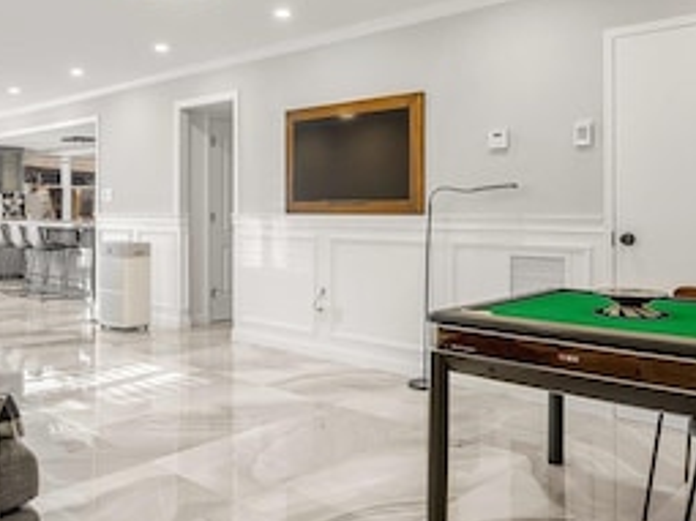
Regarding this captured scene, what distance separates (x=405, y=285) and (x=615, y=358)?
299 cm

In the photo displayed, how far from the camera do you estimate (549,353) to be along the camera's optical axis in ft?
7.38

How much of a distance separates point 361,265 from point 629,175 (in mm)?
2072

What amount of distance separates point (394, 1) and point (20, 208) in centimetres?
920

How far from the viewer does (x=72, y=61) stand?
21.1 ft

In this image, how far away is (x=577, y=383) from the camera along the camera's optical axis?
2212 millimetres

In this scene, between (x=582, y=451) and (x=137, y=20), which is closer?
(x=582, y=451)

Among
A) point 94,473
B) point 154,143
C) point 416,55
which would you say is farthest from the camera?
point 154,143

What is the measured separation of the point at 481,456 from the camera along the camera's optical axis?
3.46 meters

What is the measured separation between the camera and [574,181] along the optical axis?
4.19 metres

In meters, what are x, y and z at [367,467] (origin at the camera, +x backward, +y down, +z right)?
(-3.29, 0.90, 0.08)

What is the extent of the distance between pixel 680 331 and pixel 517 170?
2.36 meters

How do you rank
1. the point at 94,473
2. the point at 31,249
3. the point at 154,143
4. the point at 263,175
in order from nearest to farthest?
the point at 94,473
the point at 263,175
the point at 154,143
the point at 31,249

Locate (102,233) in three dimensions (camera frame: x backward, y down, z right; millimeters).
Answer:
(-7807, -319, -2678)

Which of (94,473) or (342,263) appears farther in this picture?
(342,263)

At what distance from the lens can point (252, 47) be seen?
5911 millimetres

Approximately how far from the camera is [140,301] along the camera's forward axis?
6873 mm

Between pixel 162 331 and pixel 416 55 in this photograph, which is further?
pixel 162 331

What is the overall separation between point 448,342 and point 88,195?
1057 cm

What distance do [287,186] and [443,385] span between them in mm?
3496

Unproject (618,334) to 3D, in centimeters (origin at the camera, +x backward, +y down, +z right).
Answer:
(-212, 20, 77)

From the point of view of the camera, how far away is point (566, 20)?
13.7ft

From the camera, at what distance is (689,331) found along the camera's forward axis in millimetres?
2219
